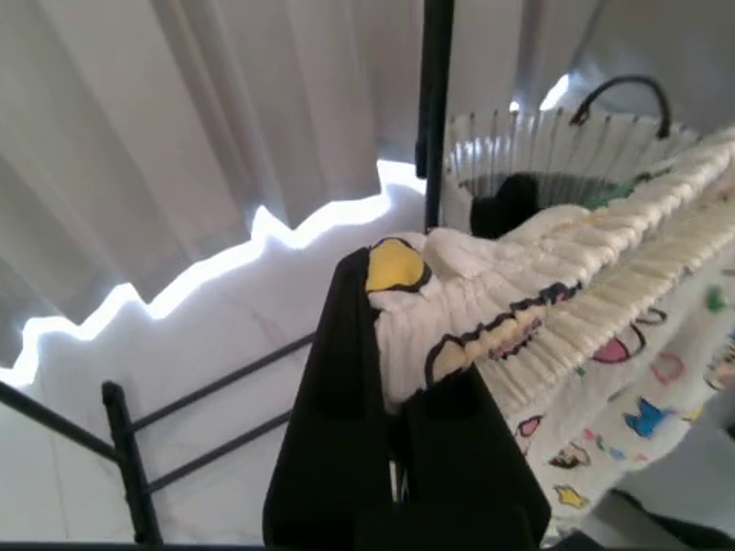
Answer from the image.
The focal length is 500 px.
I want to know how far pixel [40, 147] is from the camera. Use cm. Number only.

86.6

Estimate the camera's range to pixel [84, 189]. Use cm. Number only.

95.8

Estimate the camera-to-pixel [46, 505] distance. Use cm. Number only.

95.0

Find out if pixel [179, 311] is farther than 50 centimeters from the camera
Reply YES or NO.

YES

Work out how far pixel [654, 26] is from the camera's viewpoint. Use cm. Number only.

132.3

